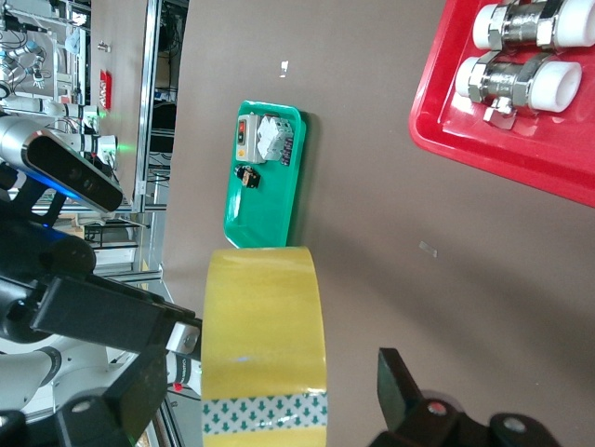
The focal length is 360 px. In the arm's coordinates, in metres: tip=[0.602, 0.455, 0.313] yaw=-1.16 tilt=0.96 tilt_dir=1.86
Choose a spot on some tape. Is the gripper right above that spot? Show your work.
Tape: at (265, 336)
Going straight down, the gripper lands at: (276, 356)
Offset right in the image ≈ 0.001 m
Offset up in the image ≈ 0.010 m
Image right, in the arm's axes = (cos(yaw), sin(yaw)) = (cos(-1.16), sin(-1.16)) = (0.399, -0.917)
Image up, in the arm's axes = (-sin(yaw), cos(yaw)) = (0.917, 0.399)
Move = offset right × image right + offset up × image up = 0.001 × (0.399, -0.917) + 0.010 × (0.917, 0.399) = (0.010, 0.003) m
Goal = tip + move = (0.602, 0.455) + (0.010, 0.003) = (0.612, 0.458) m
Distance to move = √(0.010² + 0.003²) = 0.010 m
Lined up (within 0.02 m)? 0.010 < 0.02, so yes
